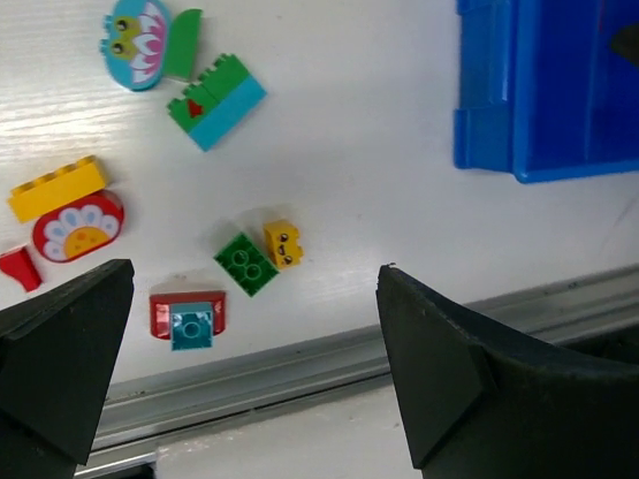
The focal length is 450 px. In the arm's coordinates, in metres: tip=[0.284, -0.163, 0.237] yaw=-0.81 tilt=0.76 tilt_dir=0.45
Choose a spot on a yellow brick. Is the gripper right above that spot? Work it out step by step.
Yellow brick: pixel (80, 179)
Going straight down, the gripper lands at: (186, 198)
Gap right in the image ≈ -0.075 m
Gap up in the image ≈ 0.019 m
Image right, in the arm's axes = (cos(yaw), sin(yaw)) = (cos(-0.81), sin(-0.81)) = (0.689, -0.724)
Image up, in the arm's axes = (-sin(yaw), cos(yaw)) = (0.724, 0.689)
Move = gap right × image right + gap up × image up = -0.075 × (0.689, -0.724) + 0.019 × (0.724, 0.689) = (-0.038, 0.067) m
Goal = tip + move = (0.284, -0.163) + (-0.038, 0.067) = (0.246, -0.096) m
Length of the move = √((-0.038)² + 0.067²) = 0.077 m
Lined up (within 0.02 m)? 0.077 ≥ 0.02, so no
